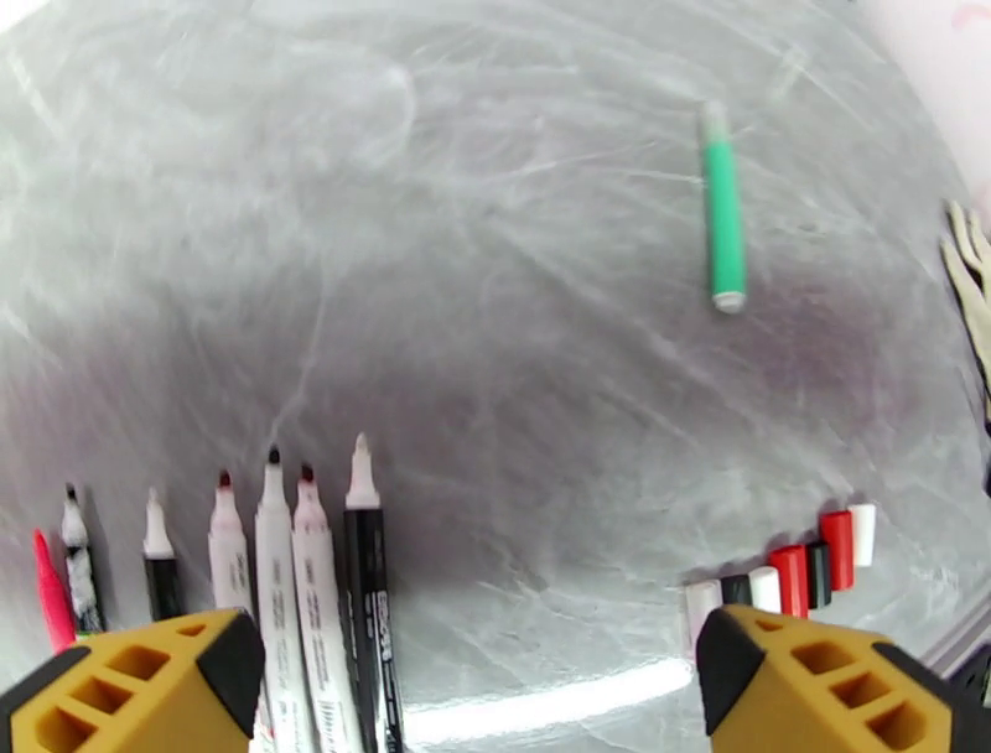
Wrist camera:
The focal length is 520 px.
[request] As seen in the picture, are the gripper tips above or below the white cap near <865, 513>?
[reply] below
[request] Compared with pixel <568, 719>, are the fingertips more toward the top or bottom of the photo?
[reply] top
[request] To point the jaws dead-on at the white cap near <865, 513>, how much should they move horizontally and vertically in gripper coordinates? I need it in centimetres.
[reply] right by 19, then down by 6
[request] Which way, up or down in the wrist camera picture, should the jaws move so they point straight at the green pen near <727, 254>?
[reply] up
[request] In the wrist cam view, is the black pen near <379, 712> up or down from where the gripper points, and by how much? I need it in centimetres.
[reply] down by 10
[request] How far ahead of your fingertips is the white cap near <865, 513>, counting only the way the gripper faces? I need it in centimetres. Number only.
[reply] 9
